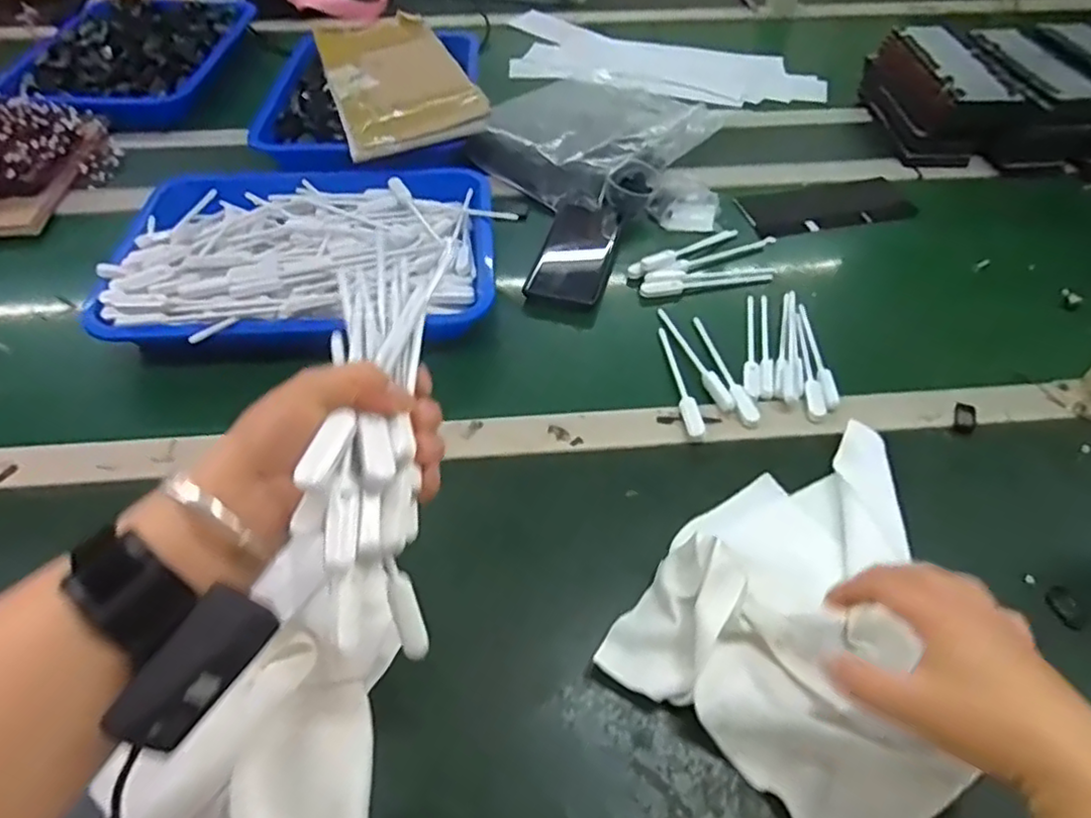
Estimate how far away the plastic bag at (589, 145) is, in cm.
82.7
